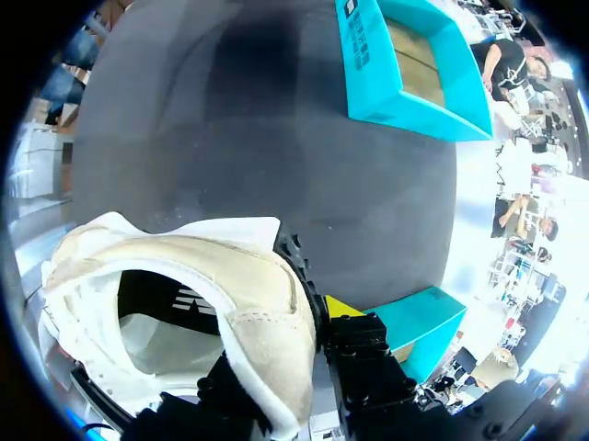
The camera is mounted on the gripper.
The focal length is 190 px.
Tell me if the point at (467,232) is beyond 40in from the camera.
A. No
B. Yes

A. No

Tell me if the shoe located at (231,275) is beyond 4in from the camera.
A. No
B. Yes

A. No

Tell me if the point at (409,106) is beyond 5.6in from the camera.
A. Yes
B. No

A. Yes

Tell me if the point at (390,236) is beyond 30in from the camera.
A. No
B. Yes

A. No

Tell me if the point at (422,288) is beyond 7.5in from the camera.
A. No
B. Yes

B. Yes

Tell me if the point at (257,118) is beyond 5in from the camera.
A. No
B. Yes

B. Yes

